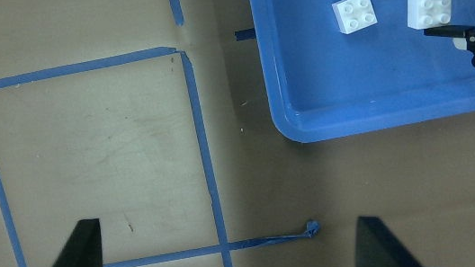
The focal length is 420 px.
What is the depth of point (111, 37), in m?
0.44
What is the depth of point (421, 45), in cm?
43.6
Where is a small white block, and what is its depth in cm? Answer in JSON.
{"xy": [354, 14], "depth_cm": 41.2}
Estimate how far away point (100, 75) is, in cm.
45.0
